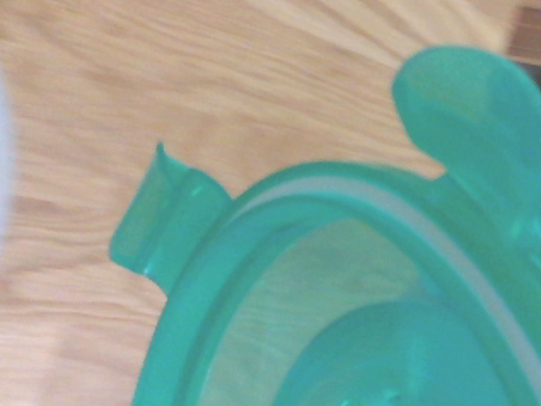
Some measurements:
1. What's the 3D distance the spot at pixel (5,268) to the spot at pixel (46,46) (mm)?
88 mm
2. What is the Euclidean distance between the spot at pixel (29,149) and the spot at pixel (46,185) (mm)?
17 mm
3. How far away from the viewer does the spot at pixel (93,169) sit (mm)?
429 mm
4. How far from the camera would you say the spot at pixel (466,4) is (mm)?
565 mm
